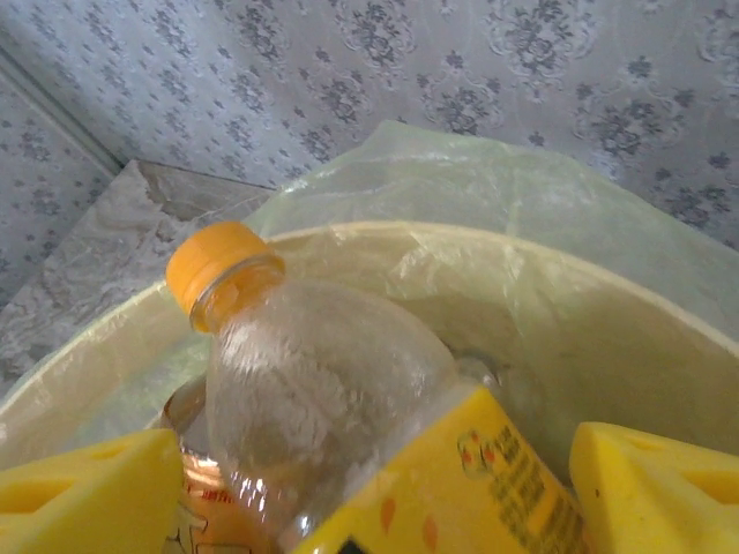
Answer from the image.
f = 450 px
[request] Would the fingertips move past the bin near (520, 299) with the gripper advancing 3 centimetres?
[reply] No
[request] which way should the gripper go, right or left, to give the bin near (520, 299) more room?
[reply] Left
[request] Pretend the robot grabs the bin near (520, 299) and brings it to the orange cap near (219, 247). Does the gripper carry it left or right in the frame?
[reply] Left
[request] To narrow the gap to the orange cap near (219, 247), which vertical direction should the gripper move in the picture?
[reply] Up
